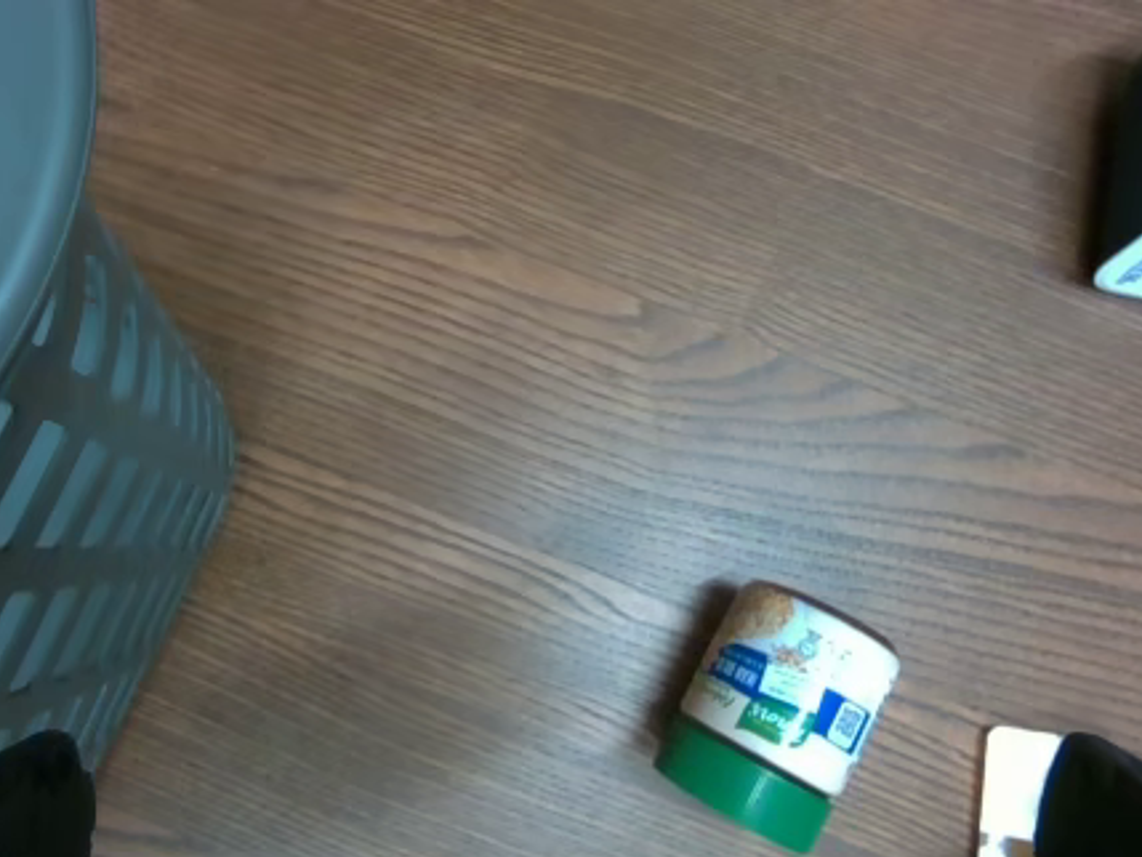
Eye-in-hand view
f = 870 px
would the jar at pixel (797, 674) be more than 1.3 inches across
yes
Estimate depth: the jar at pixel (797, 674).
12.2 inches
